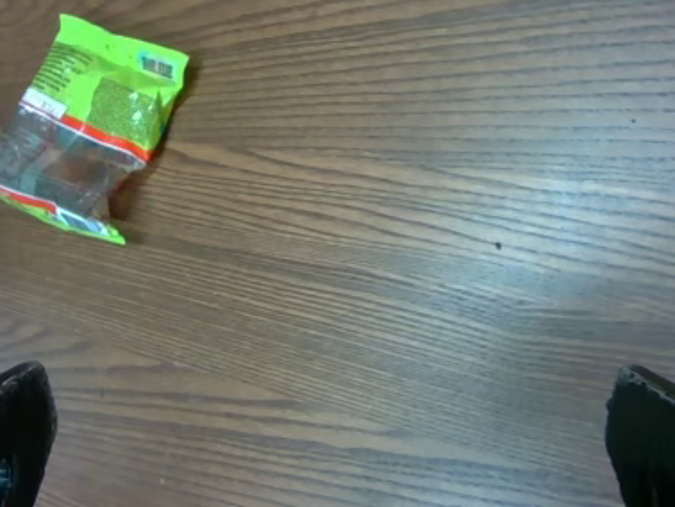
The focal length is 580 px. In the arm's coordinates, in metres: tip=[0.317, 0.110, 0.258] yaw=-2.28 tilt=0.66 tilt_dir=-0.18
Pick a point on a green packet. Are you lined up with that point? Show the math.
Green packet: pixel (79, 138)
Where the gripper would land if lowered straight down: (494, 297)
Offset right in the image ~ -0.297 m
Offset up in the image ~ 0.109 m
Image right, in the arm's axes = (cos(yaw), sin(yaw)) = (cos(-2.28), sin(-2.28)) = (-0.651, -0.759)
Image up, in the arm's axes = (-sin(yaw), cos(yaw)) = (0.759, -0.651)
Move = offset right * image right + offset up * image up = -0.297 * (-0.651, -0.759) + 0.109 * (0.759, -0.651) = (0.276, 0.154) m
New position = tip + move = (0.317, 0.110) + (0.276, 0.154) = (0.593, 0.264) m
Length of the move = sqrt(0.276**2 + 0.154**2) = 0.316 m
Lined up (within 0.02 m)? 0.316 >= 0.02, so no
